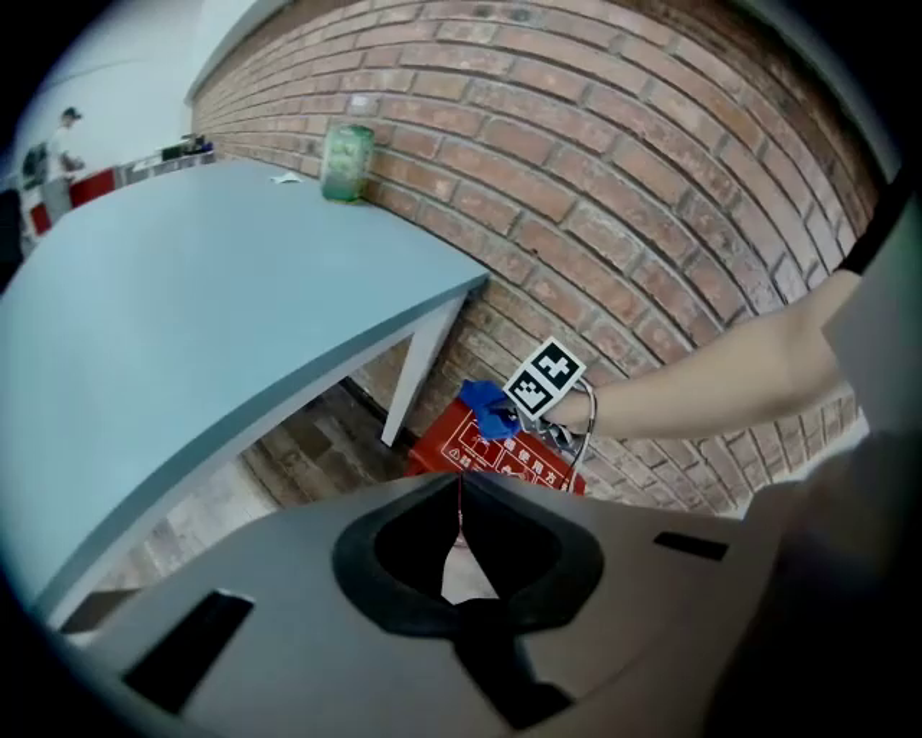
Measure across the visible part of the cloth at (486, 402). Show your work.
Physical size ≈ 13.2 cm
Opposite edges: (473, 380), (509, 438)
Size in the image = sqrt((509 - 473)^2 + (438 - 380)^2) = 68 px
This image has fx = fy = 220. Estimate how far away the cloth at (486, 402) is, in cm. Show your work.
Distance from the camera = focal length * physical size / size in the image = 220 * 13.2 / 68 = 42.7 cm
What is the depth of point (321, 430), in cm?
76.4
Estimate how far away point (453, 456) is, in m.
0.366
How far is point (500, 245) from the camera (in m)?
0.338
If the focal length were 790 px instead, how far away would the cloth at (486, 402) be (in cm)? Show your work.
Distance from the camera = focal length * physical size / size in the image = 790 * 13.2 / 68 = 153.4 cm
